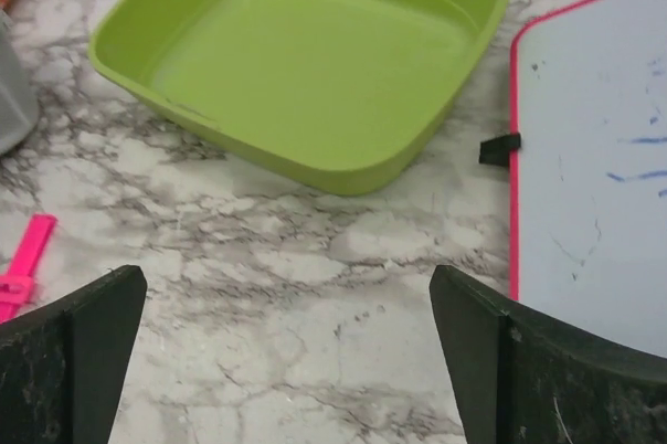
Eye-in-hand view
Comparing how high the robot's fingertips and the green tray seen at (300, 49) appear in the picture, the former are lower.
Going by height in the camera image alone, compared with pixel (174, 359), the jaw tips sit higher.
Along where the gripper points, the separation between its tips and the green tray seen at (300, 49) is 38 centimeters.
